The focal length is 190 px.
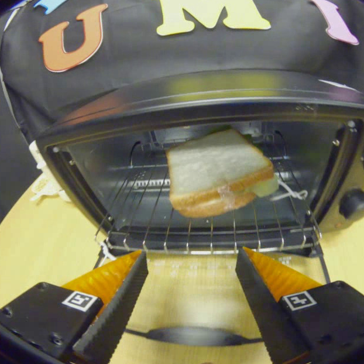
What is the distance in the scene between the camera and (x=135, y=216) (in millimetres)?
245

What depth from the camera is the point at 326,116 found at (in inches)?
3.47

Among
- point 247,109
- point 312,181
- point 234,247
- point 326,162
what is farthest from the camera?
point 234,247

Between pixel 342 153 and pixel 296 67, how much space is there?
0.512 meters

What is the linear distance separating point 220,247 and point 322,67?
0.663 meters

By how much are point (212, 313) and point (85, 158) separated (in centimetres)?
23.1

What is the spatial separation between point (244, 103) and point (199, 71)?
1.549 feet

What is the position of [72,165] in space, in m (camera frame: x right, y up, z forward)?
(-0.107, 0.019, 0.165)

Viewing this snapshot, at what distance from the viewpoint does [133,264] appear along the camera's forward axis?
4.83 inches

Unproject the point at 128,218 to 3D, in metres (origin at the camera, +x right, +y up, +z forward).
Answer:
(-0.072, -0.055, 0.244)

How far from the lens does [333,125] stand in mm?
105

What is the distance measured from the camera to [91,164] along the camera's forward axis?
0.196m

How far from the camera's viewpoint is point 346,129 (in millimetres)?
92

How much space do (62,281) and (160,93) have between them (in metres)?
0.313

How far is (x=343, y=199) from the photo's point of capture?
12.8 centimetres

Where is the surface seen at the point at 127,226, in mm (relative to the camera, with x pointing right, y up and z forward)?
(-70, -65, 232)

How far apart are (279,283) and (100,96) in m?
0.669

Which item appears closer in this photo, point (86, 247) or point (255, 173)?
point (255, 173)

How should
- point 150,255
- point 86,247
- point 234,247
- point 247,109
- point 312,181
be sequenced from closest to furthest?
point 247,109, point 312,181, point 234,247, point 150,255, point 86,247

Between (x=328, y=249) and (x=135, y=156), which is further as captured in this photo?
(x=135, y=156)

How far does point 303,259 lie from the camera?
6.92 inches

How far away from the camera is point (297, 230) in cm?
17.6

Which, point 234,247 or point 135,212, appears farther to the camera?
point 135,212
